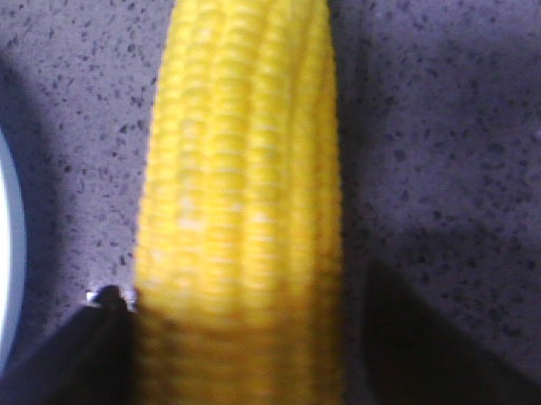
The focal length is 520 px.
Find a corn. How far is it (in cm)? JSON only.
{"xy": [238, 362], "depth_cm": 9.9}
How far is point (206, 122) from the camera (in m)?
0.11
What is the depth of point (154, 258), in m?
0.11
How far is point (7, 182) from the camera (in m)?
0.16
